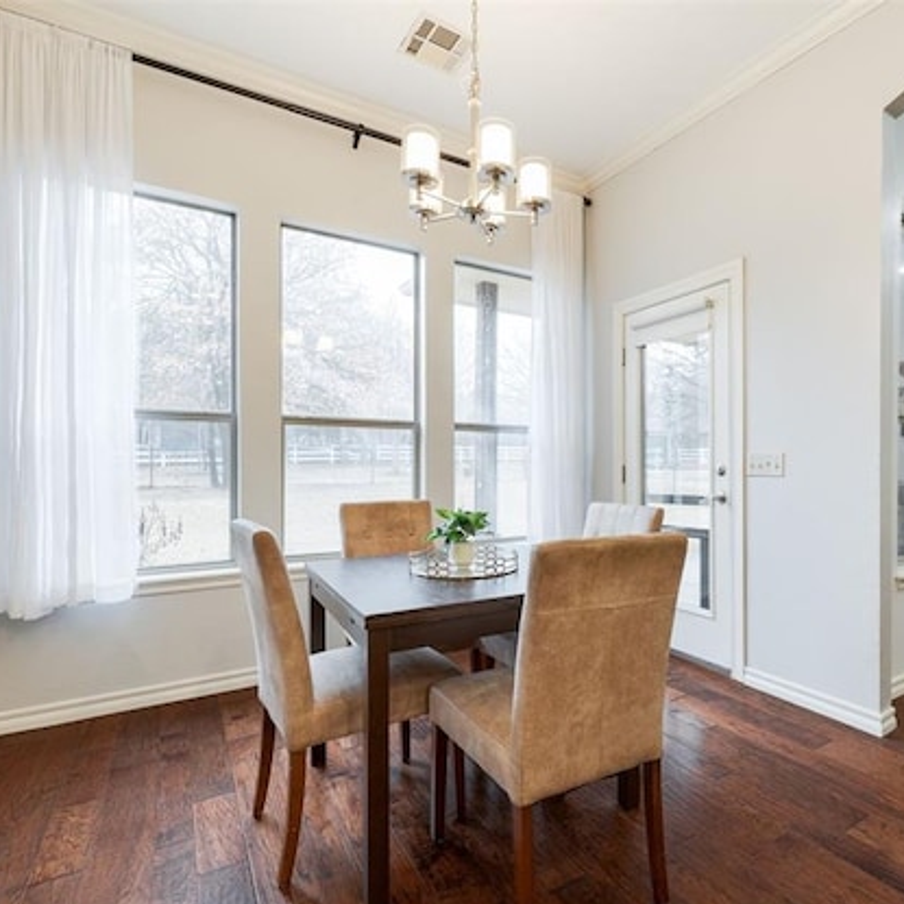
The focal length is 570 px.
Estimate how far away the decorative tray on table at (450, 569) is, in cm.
202.7
